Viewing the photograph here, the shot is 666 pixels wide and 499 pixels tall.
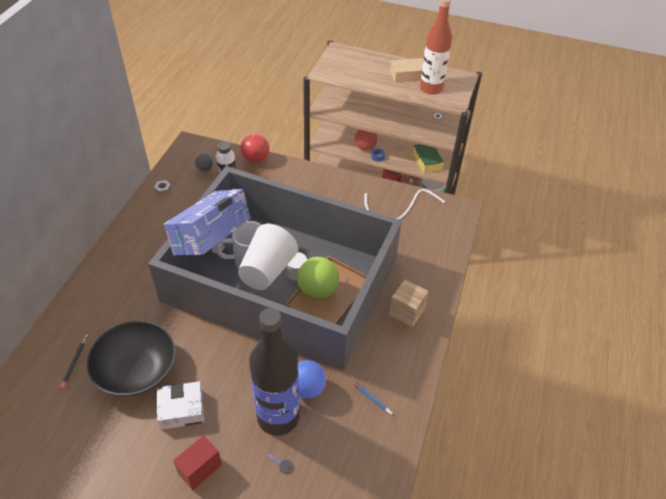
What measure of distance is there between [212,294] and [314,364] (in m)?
0.231

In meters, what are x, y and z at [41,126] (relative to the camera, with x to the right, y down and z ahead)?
(-0.603, -0.255, 1.350)

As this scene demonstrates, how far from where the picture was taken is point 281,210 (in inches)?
55.80

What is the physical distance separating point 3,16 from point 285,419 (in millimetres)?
888

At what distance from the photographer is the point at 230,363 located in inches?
48.18

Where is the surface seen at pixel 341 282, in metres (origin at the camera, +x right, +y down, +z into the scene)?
(0.018, 0.068, 1.350)

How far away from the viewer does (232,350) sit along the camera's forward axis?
1242mm

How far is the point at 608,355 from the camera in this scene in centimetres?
231.3

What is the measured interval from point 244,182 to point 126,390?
0.492 metres

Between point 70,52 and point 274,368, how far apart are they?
2.804 ft

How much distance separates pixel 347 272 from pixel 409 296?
0.165 meters

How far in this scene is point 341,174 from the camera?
1577 mm

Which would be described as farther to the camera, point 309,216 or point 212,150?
point 212,150

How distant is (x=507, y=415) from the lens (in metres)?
2.149

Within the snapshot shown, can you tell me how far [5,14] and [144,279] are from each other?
558 mm

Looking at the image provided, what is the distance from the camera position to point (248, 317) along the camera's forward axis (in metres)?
1.218

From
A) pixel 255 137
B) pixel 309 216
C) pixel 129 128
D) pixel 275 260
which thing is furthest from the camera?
pixel 129 128

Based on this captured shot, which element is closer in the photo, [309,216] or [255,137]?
[309,216]

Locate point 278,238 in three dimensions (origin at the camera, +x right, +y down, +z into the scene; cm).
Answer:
(-10.3, -2.1, 123.2)

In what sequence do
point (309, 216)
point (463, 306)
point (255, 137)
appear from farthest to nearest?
point (463, 306)
point (255, 137)
point (309, 216)

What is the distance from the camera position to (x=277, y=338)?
95.1 cm

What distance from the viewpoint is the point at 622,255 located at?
8.617 feet

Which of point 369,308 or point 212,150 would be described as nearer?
point 369,308
